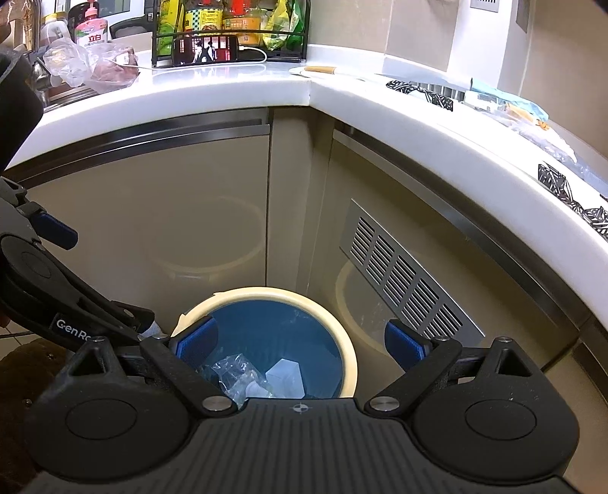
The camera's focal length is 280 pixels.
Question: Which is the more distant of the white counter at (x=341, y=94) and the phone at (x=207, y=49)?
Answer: The phone.

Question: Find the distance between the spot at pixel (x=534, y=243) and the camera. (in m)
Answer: 0.144 m.

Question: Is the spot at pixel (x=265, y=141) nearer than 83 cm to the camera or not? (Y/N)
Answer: Y.

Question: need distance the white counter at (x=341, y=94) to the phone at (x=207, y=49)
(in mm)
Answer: 469 mm.

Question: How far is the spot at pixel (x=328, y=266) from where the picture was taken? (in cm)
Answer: 47.9 cm.

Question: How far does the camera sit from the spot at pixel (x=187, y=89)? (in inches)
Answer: 10.5 in.

